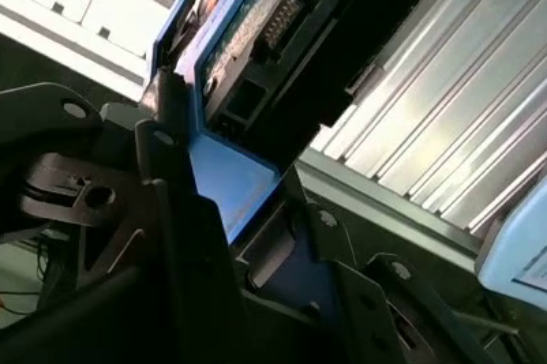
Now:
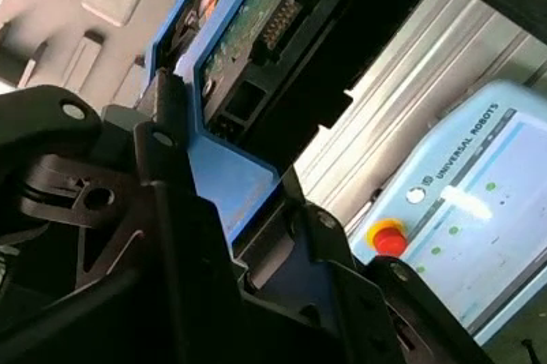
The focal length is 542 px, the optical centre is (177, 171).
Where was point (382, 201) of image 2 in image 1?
out of view
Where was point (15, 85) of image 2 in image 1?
hidden
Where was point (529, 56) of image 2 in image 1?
out of view
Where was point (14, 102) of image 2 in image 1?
on the gripper
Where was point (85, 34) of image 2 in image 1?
out of view
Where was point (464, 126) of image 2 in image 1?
out of view
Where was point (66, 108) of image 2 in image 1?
on the gripper
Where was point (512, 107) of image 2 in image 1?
out of view
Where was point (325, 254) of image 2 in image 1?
on the gripper
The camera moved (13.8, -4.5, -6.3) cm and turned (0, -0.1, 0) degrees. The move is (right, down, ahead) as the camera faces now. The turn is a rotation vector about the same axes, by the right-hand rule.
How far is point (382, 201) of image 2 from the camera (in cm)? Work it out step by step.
Same point in image 1: out of view, so can't triangulate
Estimated depth: about 49.8 cm
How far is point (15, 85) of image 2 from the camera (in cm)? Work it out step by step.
Same point in image 1: hidden, so can't triangulate
Estimated depth: about 43.5 cm
